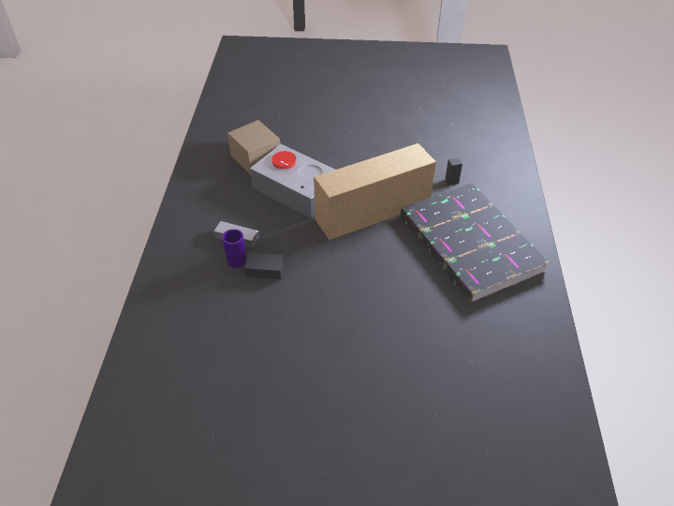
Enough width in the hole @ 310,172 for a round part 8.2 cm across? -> No
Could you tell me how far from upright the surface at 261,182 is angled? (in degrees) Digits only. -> 0
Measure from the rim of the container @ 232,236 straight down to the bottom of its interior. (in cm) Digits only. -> 5.4
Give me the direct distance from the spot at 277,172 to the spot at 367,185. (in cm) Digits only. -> 20.2
